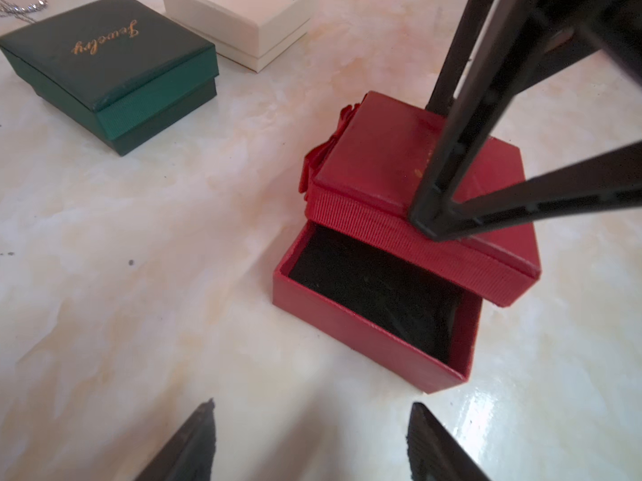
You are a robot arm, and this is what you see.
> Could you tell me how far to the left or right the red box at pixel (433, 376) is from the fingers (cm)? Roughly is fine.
Estimate: 5 cm to the right.
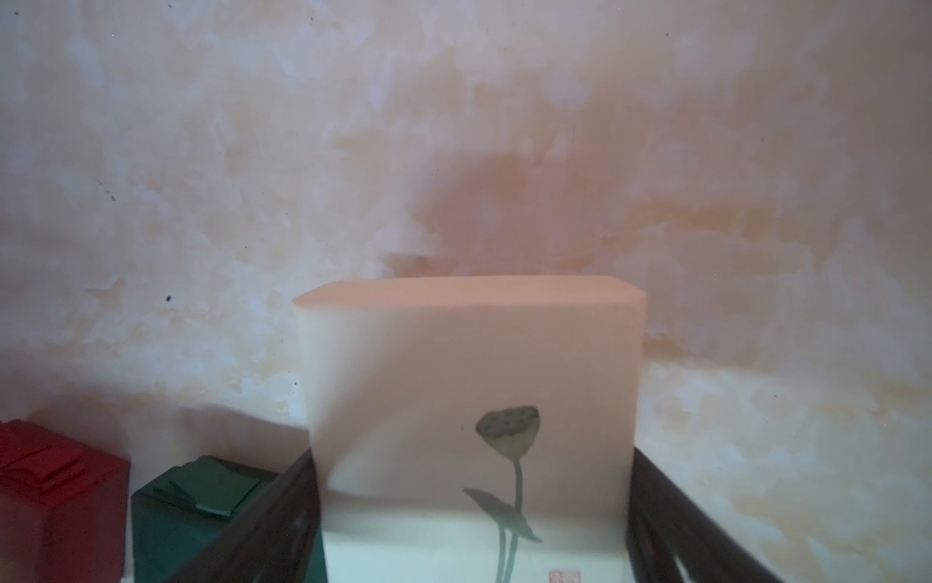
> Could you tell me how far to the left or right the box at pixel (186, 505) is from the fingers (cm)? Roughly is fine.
Estimate: 12 cm to the left.
